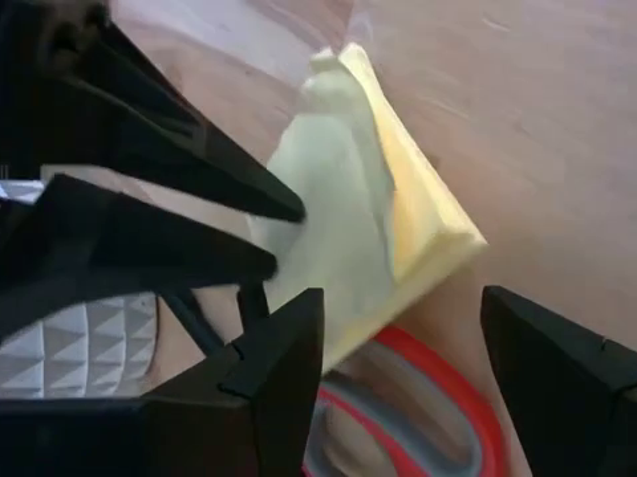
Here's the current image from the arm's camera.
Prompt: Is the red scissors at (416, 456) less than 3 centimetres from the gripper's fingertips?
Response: No

